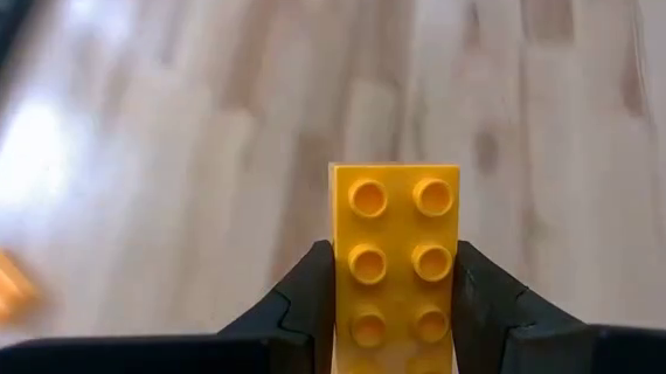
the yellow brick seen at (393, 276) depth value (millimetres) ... 91
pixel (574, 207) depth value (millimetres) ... 254
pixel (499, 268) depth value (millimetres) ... 85
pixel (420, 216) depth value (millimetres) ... 91
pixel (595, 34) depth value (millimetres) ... 296
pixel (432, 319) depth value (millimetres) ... 91
